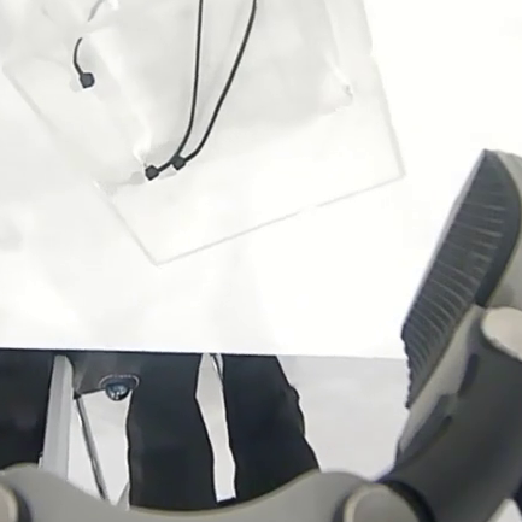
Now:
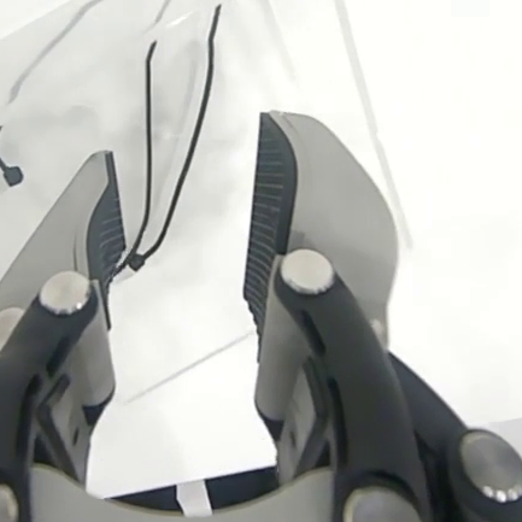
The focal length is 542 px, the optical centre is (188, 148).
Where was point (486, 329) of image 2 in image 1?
hidden
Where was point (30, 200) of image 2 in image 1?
[100, 102]
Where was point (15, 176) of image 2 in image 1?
[88, 80]
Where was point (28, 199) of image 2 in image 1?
[98, 101]
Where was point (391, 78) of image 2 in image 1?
[412, 34]
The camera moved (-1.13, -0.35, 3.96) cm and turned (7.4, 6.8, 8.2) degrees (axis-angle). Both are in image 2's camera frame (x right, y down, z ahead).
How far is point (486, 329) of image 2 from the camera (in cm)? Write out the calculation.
In image 1: hidden, so can't triangulate
Estimated depth ≈ 26.3 cm
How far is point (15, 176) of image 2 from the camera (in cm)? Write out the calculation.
In image 1: (88, 80)
Lens distortion: small
Corrected for the turn = (88, 80) rotated by (-7.4, -6.8, -8.2) degrees = (17, 169)
Parallax in y = 169 − 176 = -7 px, too small to triangulate
Estimated depth ≈ 15.7 cm
